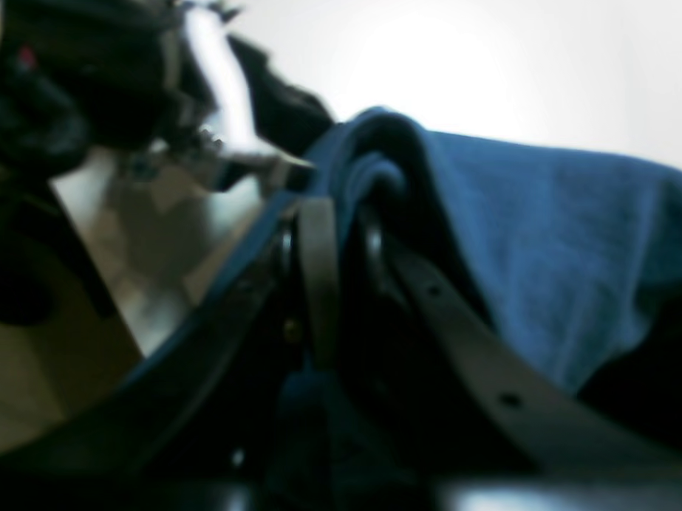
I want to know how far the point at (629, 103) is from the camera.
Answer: Roughly 24.8 centimeters.
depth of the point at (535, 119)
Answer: 24.2 centimeters from the camera.
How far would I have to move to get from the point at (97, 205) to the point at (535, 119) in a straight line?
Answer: It's about 25.5 centimeters.
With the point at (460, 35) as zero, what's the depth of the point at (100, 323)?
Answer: 72.1 centimeters farther.
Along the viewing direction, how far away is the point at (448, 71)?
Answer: Its depth is about 24.4 centimeters.
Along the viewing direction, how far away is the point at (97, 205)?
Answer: Somewhere near 21.9 centimeters.
